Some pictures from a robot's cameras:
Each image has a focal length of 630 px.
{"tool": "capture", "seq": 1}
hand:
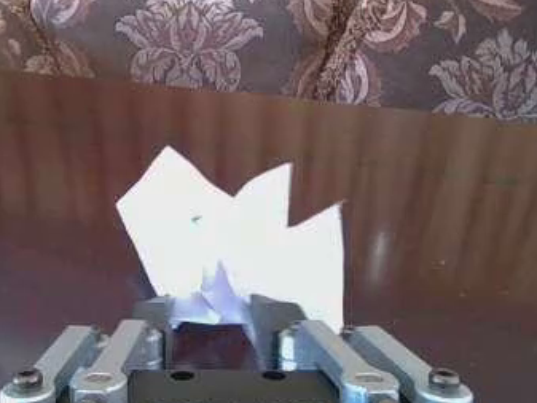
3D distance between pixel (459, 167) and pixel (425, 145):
2.5 centimetres
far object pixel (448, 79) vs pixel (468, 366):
pixel (448, 79)
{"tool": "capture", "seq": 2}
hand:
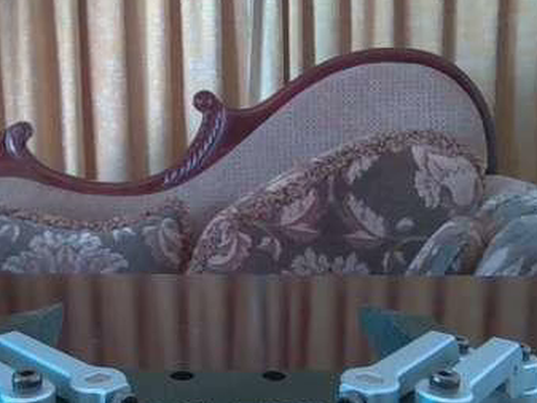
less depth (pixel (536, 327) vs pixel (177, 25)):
pixel (536, 327)
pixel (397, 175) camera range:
155.5 centimetres
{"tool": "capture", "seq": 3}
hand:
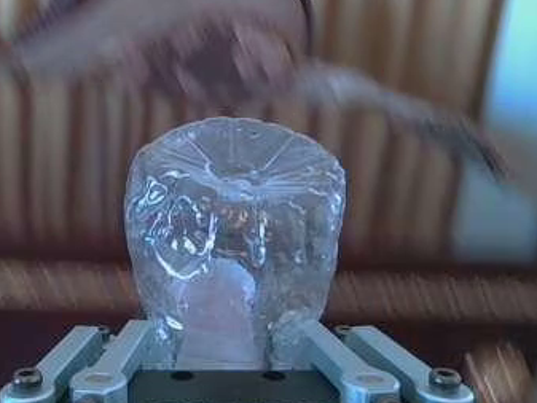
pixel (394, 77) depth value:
263.6 centimetres
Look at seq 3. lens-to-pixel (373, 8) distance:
257.6 centimetres
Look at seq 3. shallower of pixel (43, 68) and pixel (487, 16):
pixel (43, 68)
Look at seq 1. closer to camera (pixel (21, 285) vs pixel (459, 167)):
pixel (21, 285)
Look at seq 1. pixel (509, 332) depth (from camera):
24.0 centimetres
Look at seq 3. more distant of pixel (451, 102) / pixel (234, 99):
pixel (451, 102)
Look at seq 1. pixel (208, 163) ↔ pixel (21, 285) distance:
12.1 centimetres
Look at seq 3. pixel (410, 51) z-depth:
265.1 centimetres
